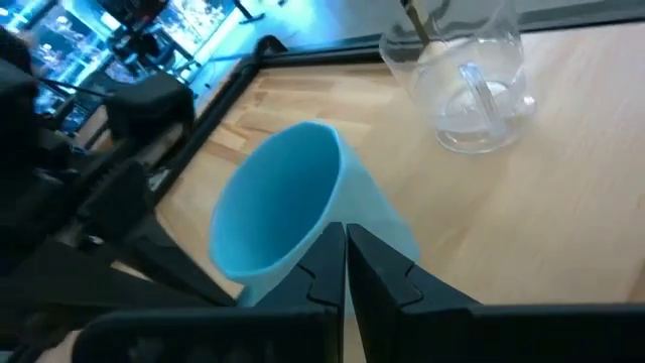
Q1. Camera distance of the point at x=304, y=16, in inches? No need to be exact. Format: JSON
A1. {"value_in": 128}

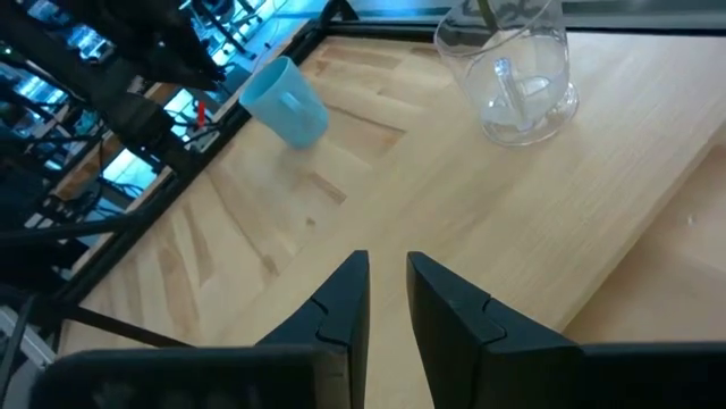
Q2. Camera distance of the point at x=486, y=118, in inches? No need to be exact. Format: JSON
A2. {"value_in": 10}

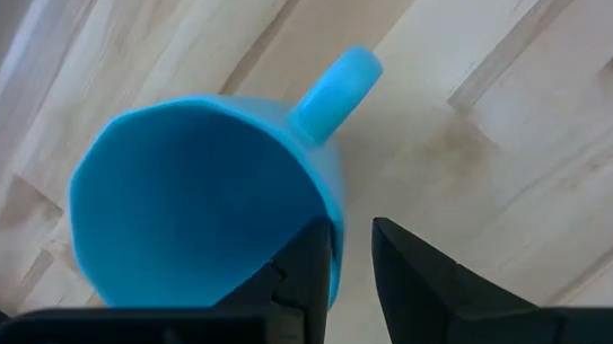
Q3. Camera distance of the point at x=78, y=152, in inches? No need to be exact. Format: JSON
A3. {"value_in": 9}

